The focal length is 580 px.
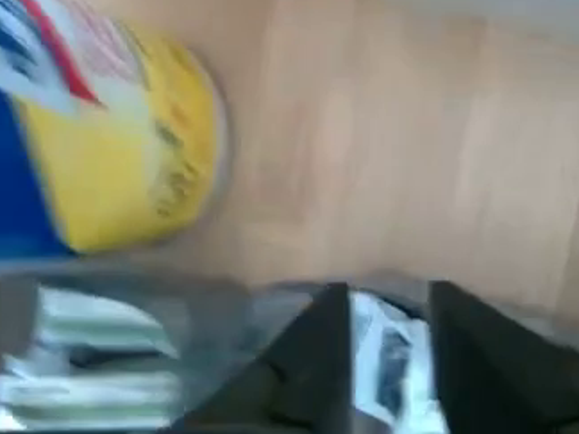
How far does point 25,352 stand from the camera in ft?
1.046

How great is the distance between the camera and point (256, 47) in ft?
0.848

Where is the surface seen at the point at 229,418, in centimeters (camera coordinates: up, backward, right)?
(-2.1, -6.1, -0.6)

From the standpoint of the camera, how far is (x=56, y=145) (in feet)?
0.543

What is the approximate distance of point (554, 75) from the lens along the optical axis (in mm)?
208

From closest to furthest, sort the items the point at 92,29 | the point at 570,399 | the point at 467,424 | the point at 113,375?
the point at 570,399 → the point at 467,424 → the point at 92,29 → the point at 113,375

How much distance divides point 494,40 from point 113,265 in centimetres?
20.6

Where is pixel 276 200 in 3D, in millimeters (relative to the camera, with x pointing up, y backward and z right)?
(7, -257, -5)

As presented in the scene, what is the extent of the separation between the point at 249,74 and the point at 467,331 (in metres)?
0.201

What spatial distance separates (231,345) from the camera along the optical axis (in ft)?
0.881

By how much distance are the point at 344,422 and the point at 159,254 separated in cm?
21.4

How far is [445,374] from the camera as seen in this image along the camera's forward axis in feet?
0.298

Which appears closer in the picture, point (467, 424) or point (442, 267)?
point (467, 424)

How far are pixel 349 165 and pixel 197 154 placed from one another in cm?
6.3

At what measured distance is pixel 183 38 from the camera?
0.275 m

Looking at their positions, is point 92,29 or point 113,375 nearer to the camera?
point 92,29

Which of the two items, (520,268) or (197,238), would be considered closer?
(520,268)

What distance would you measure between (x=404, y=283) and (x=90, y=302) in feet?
0.484

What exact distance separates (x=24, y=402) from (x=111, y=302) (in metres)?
0.054

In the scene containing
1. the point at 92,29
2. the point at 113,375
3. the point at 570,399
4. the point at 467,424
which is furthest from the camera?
the point at 113,375

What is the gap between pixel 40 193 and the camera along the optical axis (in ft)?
0.544

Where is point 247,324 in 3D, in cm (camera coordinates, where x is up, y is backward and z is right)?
(-4.8, -26.5, -1.8)

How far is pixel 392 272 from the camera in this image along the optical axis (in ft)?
0.775
